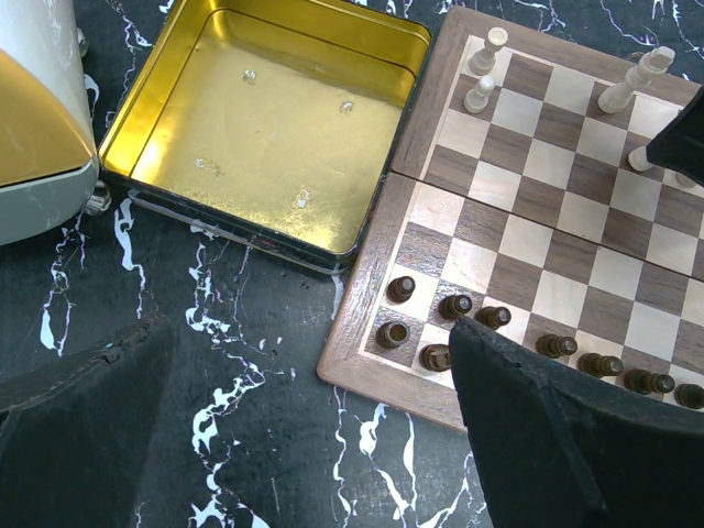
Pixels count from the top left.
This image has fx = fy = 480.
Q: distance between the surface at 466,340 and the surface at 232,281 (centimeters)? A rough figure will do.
I'd say 22 centimeters.
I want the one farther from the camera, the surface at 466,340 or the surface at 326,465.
My answer is the surface at 326,465.
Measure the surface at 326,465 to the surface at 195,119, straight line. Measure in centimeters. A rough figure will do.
It's about 26 centimeters.
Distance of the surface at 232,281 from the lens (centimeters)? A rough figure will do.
32 centimeters from the camera.
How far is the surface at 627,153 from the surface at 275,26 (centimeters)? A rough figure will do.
Straight line: 27 centimeters.
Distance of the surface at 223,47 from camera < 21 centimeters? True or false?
false
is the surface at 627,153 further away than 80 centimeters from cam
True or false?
false
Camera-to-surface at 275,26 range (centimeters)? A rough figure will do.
It's roughly 36 centimeters from the lens.
